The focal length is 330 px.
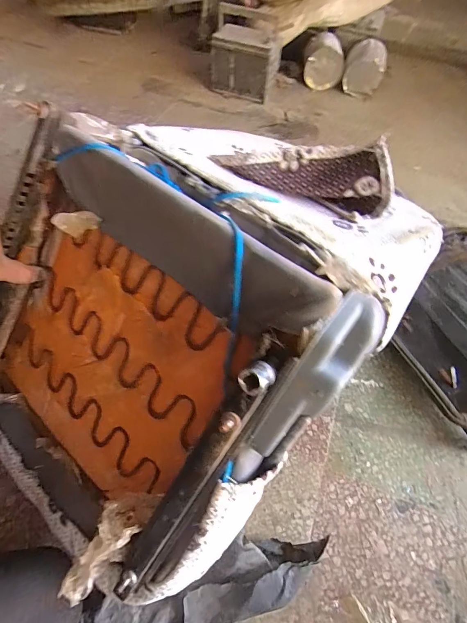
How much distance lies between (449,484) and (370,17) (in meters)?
1.611

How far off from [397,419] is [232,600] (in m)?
0.427

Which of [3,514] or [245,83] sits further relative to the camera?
[245,83]

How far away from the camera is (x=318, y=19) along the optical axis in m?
1.228

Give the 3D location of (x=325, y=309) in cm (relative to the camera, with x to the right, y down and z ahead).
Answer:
(7.6, -0.2, 27.1)

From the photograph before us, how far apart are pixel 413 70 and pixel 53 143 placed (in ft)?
5.762

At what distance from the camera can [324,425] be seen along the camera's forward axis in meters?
0.639

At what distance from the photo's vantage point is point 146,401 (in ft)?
1.319

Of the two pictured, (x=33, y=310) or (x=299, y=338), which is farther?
(x=33, y=310)

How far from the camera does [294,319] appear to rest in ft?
0.912

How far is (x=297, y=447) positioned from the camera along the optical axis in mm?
614

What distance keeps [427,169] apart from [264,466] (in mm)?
1173

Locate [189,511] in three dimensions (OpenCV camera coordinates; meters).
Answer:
(-0.044, 0.199, 0.328)

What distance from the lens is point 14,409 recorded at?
1.672 feet

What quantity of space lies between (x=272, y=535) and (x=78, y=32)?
6.575ft

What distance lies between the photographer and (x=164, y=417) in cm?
39.1

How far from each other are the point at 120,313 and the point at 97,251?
8.7 cm

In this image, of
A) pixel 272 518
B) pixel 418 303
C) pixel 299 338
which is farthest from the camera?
pixel 418 303

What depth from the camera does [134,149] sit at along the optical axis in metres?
0.432

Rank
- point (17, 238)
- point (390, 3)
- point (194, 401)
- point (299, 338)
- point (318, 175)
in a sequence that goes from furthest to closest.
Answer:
point (390, 3)
point (318, 175)
point (17, 238)
point (194, 401)
point (299, 338)

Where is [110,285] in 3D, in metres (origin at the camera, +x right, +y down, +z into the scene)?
(-0.151, -0.032, 0.406)

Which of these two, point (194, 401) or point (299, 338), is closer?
point (299, 338)

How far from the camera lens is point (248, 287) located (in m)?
0.306
